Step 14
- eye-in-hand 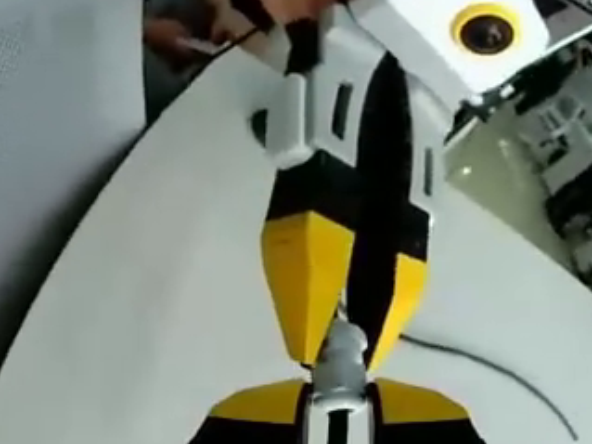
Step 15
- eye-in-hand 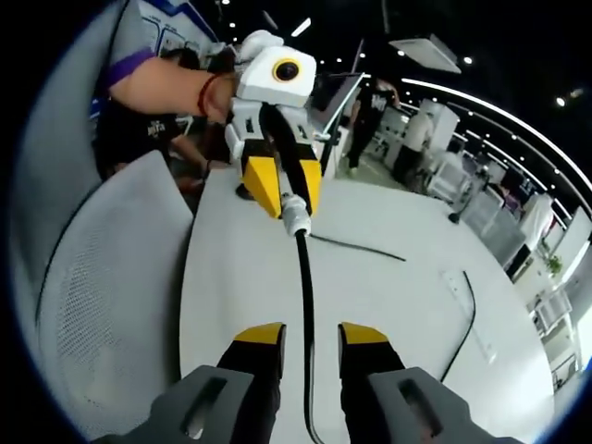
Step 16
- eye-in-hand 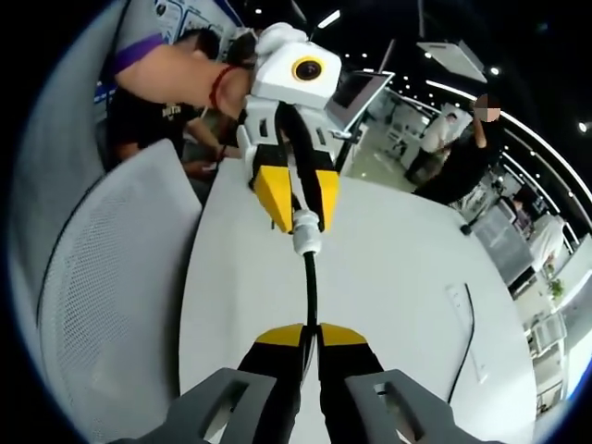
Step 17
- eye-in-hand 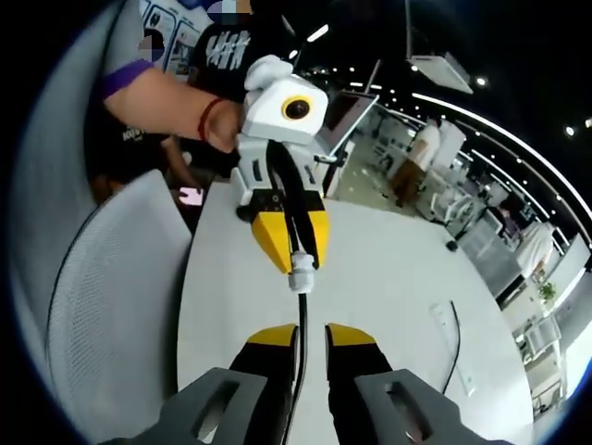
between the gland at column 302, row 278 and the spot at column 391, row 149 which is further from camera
spot at column 391, row 149
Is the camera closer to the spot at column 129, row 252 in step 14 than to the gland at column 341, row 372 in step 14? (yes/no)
no
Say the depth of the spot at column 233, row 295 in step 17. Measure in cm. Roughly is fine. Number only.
30
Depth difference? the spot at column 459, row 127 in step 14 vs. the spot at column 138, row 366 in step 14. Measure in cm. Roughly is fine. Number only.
43
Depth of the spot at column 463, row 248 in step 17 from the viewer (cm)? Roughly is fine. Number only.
88
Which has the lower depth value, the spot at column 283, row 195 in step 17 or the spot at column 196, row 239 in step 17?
spot at column 283, row 195 in step 17
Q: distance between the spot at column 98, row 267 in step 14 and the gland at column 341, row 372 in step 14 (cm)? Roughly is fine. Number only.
22
